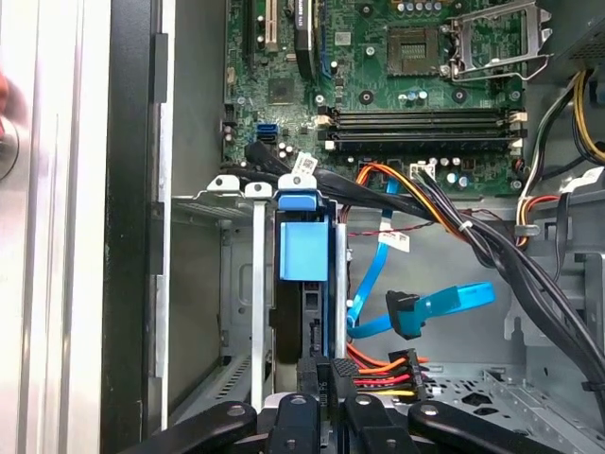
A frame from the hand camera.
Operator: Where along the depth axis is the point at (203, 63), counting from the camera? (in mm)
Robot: From the look of it, the point at (203, 63) is 262 millimetres from the camera.
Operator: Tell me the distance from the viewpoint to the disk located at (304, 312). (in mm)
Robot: The picture puts the disk located at (304, 312) at a depth of 173 millimetres.
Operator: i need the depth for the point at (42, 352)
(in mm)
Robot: The point at (42, 352) is at a depth of 346 millimetres.
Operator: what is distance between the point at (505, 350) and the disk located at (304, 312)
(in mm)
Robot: Straight-line distance, the point at (505, 350) to the disk located at (304, 312): 225 millimetres.
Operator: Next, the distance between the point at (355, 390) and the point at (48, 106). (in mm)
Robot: The point at (48, 106) lies at a distance from the point at (355, 390) of about 388 millimetres.
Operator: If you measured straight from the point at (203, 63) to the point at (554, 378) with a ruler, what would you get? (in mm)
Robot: The straight-line distance between the point at (203, 63) and the point at (554, 378) is 332 millimetres.
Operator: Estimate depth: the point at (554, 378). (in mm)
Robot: From the lens, the point at (554, 378) is about 261 millimetres away.
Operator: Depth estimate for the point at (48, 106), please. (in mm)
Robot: The depth of the point at (48, 106) is 356 millimetres.
